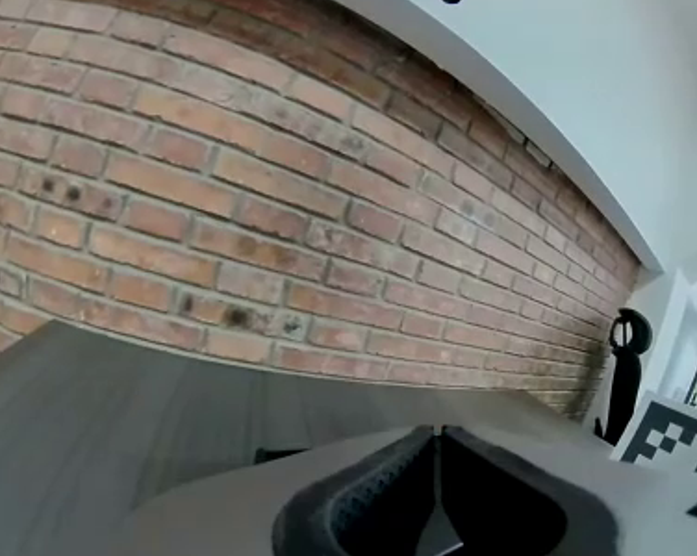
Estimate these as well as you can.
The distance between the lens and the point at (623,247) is 0.809 meters.
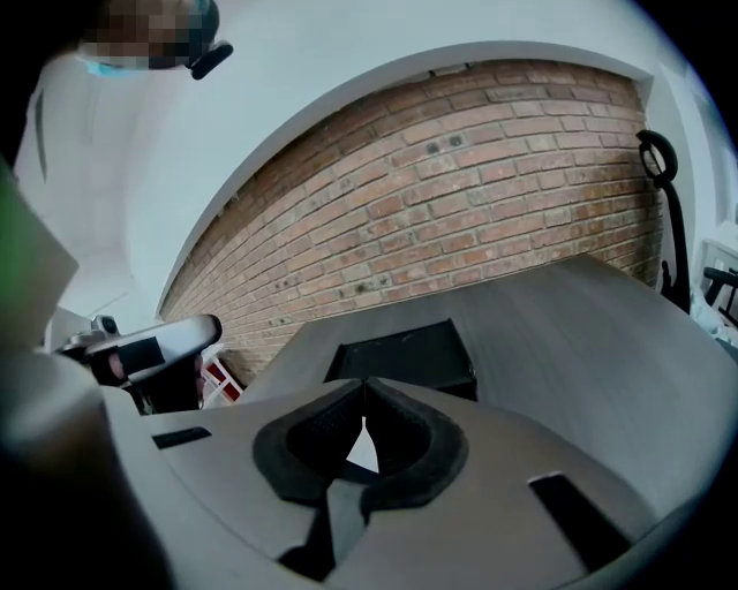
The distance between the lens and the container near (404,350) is 0.295 meters.
